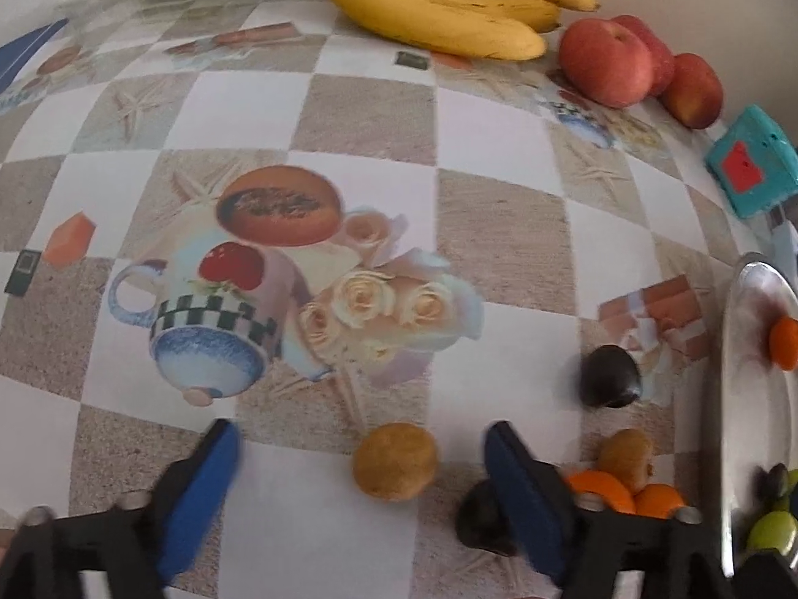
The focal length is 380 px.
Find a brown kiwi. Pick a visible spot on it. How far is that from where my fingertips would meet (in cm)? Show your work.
Where the fingertips would meet: pixel (357, 419), depth ≈ 13.1 cm
Brown kiwi: pixel (395, 461), depth ≈ 10.2 cm
Ahead = object depth − fingertip depth = 10.2 − 13.1 = -2.9 cm
Right of the fingertips ≈ 1.1 cm
Down from the fingertips ≈ 0.5 cm
Distance = √(ahead² + right² + down²) = √((-2.9)² + 1.1² + 0.5²) = 3.1 cm
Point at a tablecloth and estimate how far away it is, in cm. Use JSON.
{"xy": [377, 117], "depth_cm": 16.5}
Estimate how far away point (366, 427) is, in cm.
12.5
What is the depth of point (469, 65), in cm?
19.2
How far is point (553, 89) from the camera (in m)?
0.197
